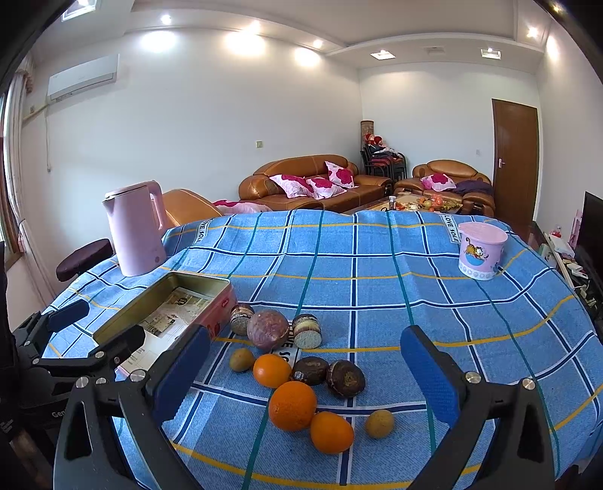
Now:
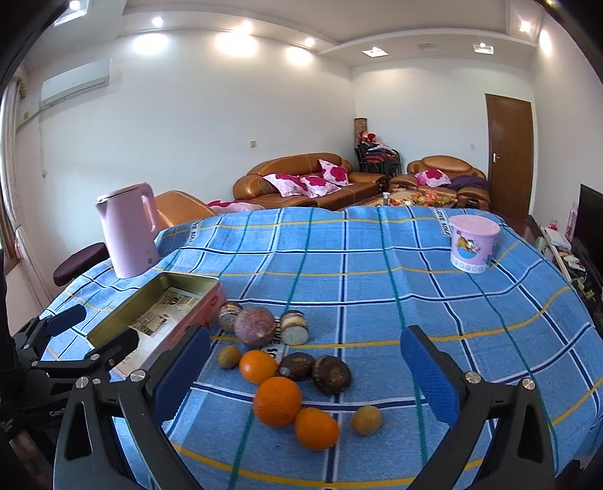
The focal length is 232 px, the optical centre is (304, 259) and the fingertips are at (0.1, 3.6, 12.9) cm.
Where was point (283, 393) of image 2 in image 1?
[299, 398]
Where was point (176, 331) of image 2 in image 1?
[185, 332]
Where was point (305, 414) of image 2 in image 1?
[320, 418]
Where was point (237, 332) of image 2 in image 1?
[250, 335]
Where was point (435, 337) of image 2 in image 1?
[444, 343]
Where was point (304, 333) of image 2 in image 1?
[317, 337]
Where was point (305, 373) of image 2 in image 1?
[319, 377]
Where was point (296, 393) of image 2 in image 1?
[311, 397]
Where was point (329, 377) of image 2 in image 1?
[343, 382]
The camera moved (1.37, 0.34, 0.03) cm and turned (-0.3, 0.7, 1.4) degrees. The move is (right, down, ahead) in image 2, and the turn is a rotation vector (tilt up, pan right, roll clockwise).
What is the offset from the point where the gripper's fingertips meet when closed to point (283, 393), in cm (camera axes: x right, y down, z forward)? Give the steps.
Match in image 1: (299, 398)
Lens distortion: too large to triangulate
Depth: about 16.5 cm
Right of the camera: about -1.7 cm
Down from the camera: about 10.9 cm
From the fingertips = (right, down, depth) - fingertips = (-1.7, 10.9, 16.5) - (0.1, 3.6, 12.9) = (-1.8, 7.3, 3.6) cm
Is that point where the fingertips would close? no
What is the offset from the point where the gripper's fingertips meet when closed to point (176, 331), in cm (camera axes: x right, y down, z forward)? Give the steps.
Match in image 1: (185, 332)
Lens distortion: too large to triangulate
Depth: about 23.4 cm
Right of the camera: about -15.0 cm
Down from the camera: about 8.4 cm
From the fingertips = (right, down, depth) - fingertips = (-15.0, 8.4, 23.4) - (0.1, 3.6, 12.9) = (-15.1, 4.8, 10.5) cm
Is that point where the fingertips would close? no
